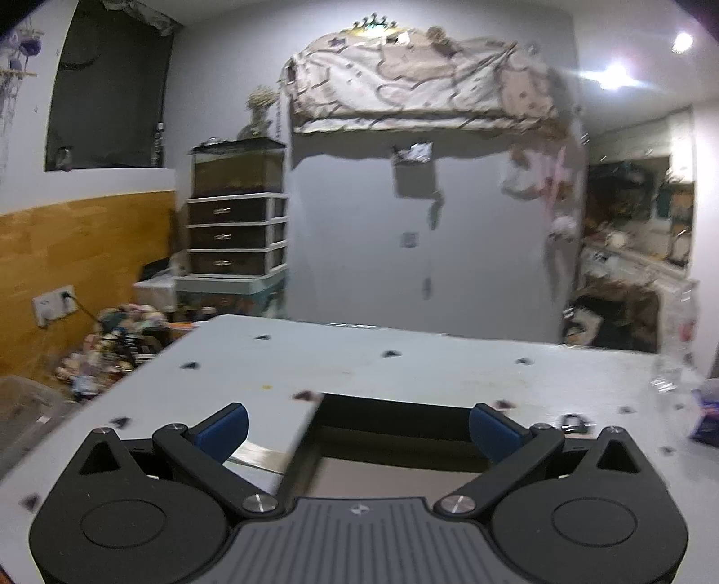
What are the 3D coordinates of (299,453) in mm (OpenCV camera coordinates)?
(-53, 113, 285)

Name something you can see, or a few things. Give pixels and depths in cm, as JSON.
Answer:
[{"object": "small padlock", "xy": [573, 422], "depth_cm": 36.8}]

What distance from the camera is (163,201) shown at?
1173mm

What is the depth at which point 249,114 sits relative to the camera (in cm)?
106.7

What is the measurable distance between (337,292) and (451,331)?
462mm

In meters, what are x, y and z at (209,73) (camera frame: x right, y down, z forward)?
(-0.637, -1.093, 1.021)

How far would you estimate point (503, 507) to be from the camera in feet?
0.180

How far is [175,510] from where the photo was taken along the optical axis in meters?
0.051

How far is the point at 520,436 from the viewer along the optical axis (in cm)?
9.5

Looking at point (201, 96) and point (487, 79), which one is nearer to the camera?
point (487, 79)

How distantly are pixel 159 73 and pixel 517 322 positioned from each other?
75.74 inches

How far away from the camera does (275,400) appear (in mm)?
446

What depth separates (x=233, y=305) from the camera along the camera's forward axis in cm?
103.9

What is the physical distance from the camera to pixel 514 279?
1.148 m

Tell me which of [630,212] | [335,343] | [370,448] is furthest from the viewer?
[630,212]

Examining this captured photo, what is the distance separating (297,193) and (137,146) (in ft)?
2.487

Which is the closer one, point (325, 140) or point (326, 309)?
point (325, 140)

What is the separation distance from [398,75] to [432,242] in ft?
2.103
